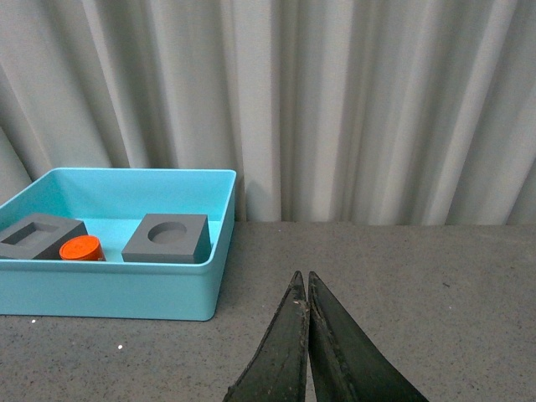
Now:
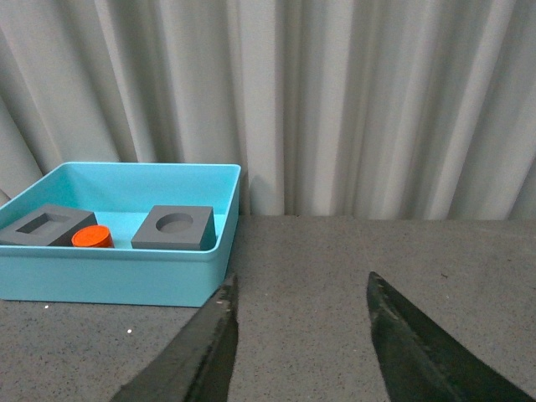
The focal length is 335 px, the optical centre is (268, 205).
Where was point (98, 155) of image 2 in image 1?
[89, 160]
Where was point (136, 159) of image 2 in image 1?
[127, 164]
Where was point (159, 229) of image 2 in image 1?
[151, 239]
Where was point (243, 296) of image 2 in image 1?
[239, 308]
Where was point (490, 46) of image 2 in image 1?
[492, 48]
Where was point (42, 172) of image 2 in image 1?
[30, 178]
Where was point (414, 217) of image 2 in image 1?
[414, 221]
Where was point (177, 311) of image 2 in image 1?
[171, 325]
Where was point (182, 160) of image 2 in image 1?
[176, 165]
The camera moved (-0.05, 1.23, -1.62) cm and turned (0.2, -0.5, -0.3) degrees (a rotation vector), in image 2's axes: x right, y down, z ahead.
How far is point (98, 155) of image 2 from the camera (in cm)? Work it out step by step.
Same point in image 1: (89, 160)
Lens distortion: small
Without the rotation = (89, 160) rotated by (-0.2, 0.5, 0.3) degrees = (93, 160)
Parallax in x = 93 - 98 = -5 px, too small to triangulate
Depth ~ 58.6 cm
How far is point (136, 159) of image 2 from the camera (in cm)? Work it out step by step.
Same point in image 1: (127, 164)
Lens distortion: small
Without the rotation = (127, 164) rotated by (-0.2, 0.5, 0.3) degrees = (131, 165)
Parallax in y = 165 - 159 = 6 px, too small to triangulate
Depth ~ 60.3 cm
